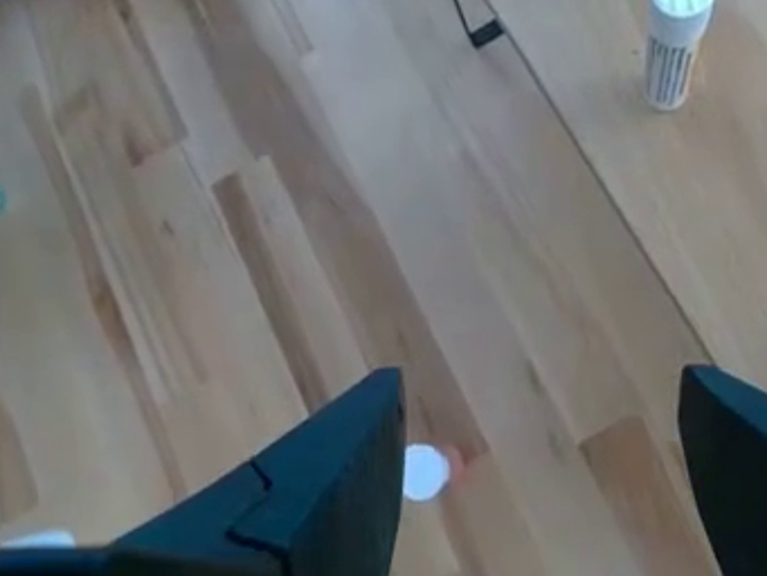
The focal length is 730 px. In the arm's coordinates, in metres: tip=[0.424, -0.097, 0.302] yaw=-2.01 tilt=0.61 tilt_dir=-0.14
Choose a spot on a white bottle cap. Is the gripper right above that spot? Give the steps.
White bottle cap: at (428, 464)
Going straight down, the gripper lands at: (614, 425)
Gap right in the picture ~ -0.088 m
Gap up in the picture ~ -0.019 m
Picture right, in the arm's axes = (cos(yaw), sin(yaw)) = (cos(-2.01), sin(-2.01)) = (-0.425, -0.905)
Picture up, in the arm's axes = (-sin(yaw), cos(yaw)) = (0.905, -0.425)
Move = gap right * picture right + gap up * picture up = -0.088 * (-0.425, -0.905) + (-0.019) * (0.905, -0.425) = (0.020, 0.088) m
Target = tip + move = (0.424, -0.097) + (0.020, 0.088) = (0.444, -0.009) m
Distance to move = sqrt(0.020**2 + 0.088**2) = 0.090 m
Lined up (within 0.02 m)? 0.090 >= 0.02, so no
